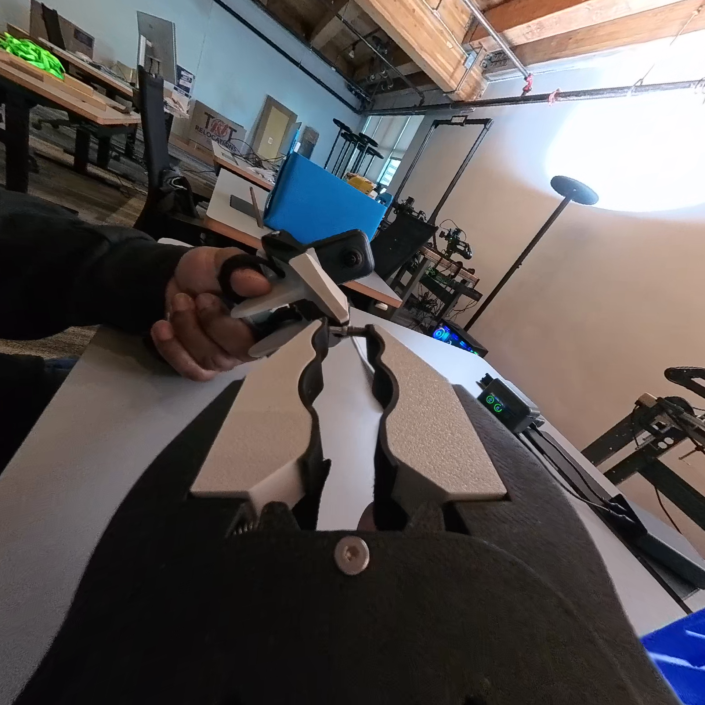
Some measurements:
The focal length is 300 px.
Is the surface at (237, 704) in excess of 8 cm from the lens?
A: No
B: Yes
A: No
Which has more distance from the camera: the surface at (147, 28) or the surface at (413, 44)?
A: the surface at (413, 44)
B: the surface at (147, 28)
A: the surface at (413, 44)
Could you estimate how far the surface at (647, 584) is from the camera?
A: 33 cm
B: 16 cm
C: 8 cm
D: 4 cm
A: 33 cm
